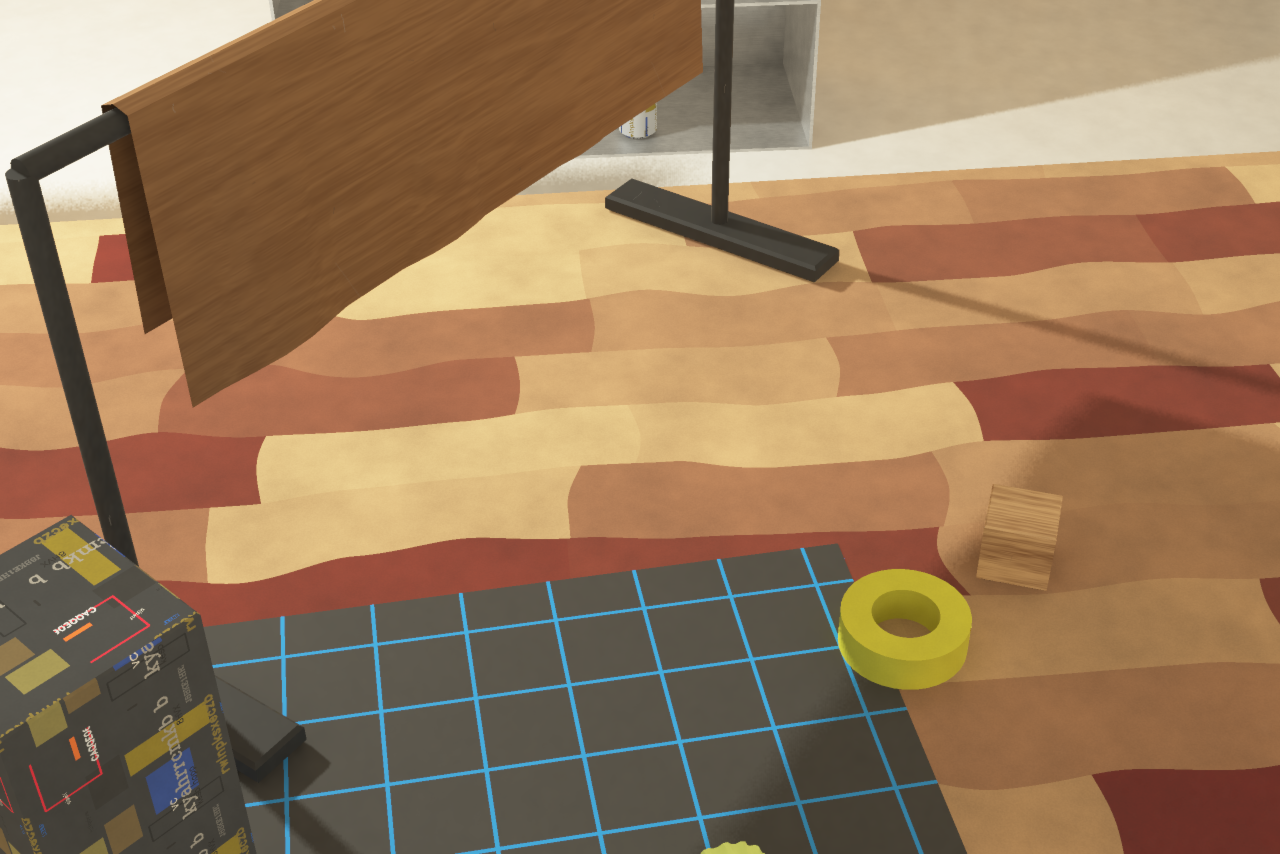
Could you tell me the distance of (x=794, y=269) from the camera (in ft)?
3.409

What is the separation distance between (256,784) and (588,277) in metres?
0.426

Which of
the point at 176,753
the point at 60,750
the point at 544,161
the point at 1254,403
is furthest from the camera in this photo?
the point at 1254,403

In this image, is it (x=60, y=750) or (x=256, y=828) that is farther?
(x=256, y=828)

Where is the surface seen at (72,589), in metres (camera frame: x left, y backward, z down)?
(0.176, -0.518, 0.050)

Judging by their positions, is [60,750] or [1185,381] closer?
[60,750]

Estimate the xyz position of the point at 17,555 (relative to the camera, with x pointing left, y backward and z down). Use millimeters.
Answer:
(197, -530, 41)

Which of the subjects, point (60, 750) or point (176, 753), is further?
point (176, 753)

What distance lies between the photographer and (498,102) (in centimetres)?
81.3

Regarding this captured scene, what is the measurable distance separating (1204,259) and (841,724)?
0.470 metres

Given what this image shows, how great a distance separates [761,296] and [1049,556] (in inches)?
11.45

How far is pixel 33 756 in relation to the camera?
0.482 m

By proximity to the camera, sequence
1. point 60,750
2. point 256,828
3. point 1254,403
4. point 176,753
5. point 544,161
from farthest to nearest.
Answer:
point 1254,403 > point 544,161 > point 256,828 > point 176,753 > point 60,750

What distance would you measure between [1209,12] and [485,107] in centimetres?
259.2

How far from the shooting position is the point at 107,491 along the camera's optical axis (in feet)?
2.273

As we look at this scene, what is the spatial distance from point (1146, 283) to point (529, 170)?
1.358 ft

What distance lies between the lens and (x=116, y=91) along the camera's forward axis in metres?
2.845

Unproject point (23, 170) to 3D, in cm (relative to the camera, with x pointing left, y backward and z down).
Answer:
(22.3, -60.4, -9.3)

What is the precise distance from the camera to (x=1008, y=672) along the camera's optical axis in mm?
776

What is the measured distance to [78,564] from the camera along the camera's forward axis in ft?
1.728

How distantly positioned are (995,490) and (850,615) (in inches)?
4.21

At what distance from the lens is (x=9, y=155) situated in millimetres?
2670

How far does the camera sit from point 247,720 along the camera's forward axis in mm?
740
